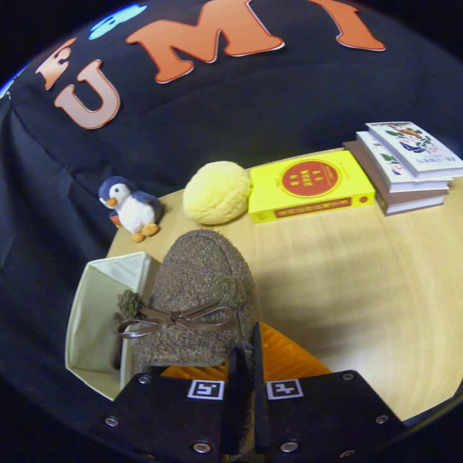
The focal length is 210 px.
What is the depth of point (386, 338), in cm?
23.1
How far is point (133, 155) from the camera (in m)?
0.689
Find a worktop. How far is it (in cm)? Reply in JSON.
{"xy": [395, 276], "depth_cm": 28.3}
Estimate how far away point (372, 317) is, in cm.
26.3
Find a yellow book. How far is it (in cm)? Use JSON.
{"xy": [309, 184], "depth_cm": 43.0}
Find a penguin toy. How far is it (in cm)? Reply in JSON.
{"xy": [131, 207], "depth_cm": 53.2}
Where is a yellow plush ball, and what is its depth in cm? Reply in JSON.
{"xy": [216, 191], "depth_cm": 42.5}
